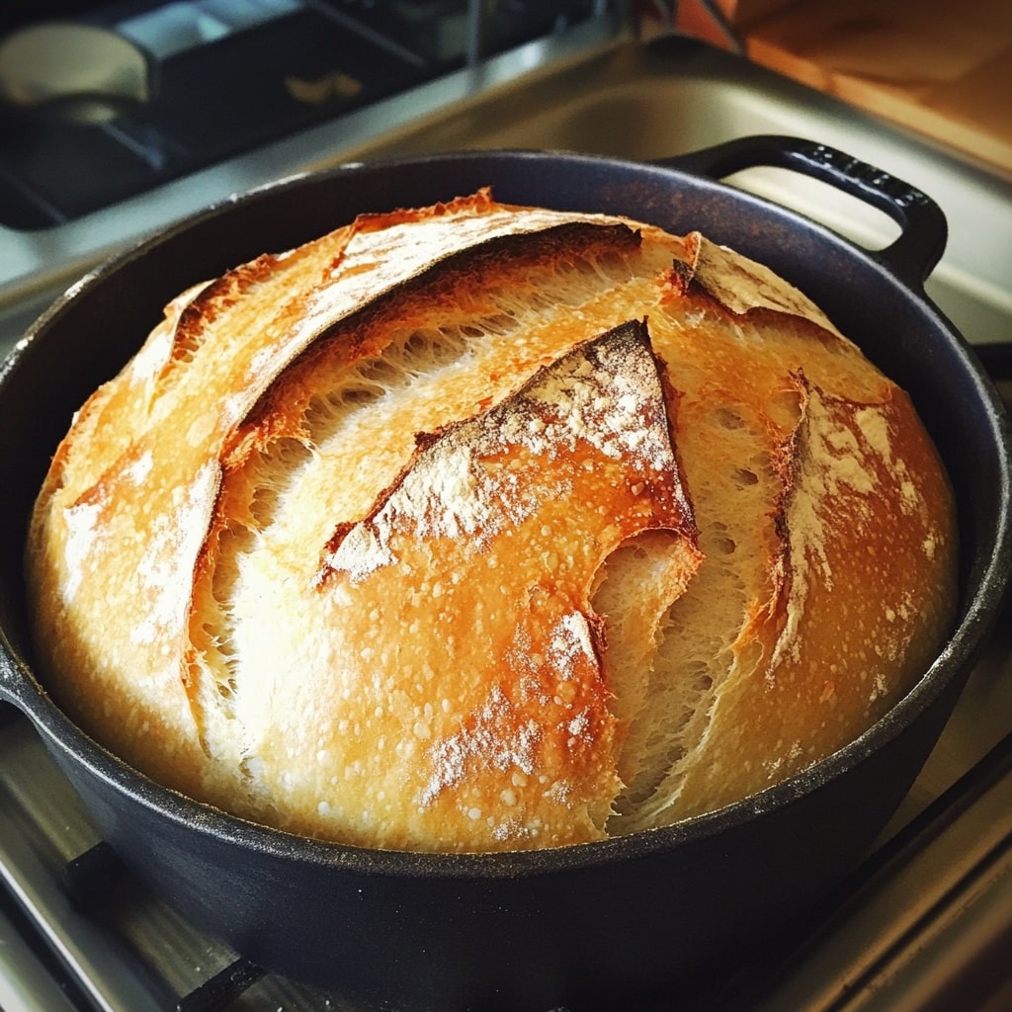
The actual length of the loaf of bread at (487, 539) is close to 22.3 centimeters.
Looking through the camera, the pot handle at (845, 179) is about 54.2 centimeters away.
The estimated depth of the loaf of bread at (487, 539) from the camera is 41.9 centimeters.
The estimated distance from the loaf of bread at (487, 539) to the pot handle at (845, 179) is 19.5 centimeters.
